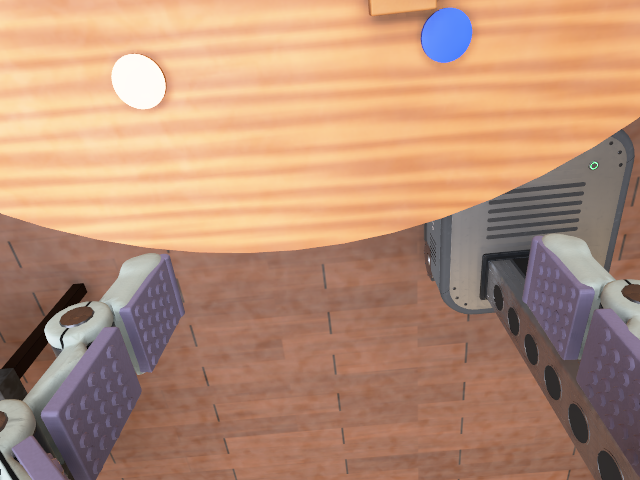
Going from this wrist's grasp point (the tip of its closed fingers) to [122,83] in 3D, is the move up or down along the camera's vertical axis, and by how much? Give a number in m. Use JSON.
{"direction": "up", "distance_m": 0.153}

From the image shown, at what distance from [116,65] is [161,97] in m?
0.04

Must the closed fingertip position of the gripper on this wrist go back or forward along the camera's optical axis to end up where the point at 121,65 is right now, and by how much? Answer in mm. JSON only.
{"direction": "forward", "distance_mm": 265}

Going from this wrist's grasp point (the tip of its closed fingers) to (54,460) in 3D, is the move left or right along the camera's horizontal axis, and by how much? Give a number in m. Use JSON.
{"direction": "left", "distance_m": 0.054}

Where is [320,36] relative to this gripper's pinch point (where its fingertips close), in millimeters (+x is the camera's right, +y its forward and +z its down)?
(-8, 260, -190)

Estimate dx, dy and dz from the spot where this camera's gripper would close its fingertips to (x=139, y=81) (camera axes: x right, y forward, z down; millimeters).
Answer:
(-172, 271, -154)

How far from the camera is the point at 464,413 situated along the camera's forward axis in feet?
5.50

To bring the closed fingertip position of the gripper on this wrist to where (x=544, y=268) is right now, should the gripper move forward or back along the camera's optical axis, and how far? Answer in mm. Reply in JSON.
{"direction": "back", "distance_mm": 18}

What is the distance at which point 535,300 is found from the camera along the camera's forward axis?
13.1 centimetres

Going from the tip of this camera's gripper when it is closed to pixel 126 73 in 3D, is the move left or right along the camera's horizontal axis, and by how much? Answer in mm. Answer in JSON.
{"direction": "left", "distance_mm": 183}

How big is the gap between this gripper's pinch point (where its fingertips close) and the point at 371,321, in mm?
1365

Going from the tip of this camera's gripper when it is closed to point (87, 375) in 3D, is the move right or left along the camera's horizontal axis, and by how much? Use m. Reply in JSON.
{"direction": "left", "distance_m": 0.057}

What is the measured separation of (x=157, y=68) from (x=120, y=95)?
0.145ft

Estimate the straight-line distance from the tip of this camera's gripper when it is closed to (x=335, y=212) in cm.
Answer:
34.2

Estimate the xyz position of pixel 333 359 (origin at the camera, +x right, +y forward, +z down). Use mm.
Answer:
(46, 1543, 408)

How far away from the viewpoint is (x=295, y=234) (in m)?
0.49

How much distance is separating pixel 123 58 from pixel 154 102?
43mm

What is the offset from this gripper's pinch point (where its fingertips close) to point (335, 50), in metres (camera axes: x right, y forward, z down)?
(0.005, 0.266, -0.180)

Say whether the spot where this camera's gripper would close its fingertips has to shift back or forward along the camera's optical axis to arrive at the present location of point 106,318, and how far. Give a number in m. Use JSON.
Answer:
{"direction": "back", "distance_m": 0.030}

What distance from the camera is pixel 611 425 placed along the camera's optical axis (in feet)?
0.31
